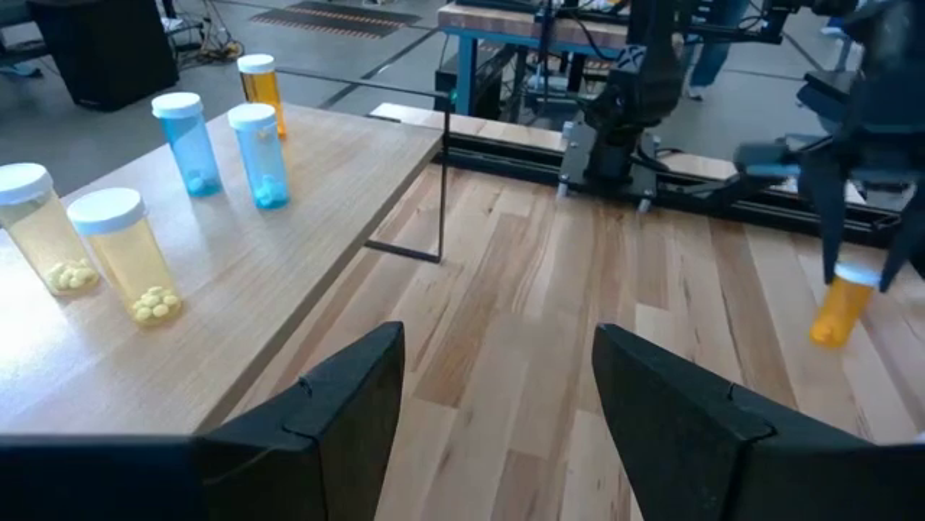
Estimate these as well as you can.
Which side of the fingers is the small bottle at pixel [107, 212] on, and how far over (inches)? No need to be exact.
Left: 6 in.
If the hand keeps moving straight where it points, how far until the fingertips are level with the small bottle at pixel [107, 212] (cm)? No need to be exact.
About 9 cm.
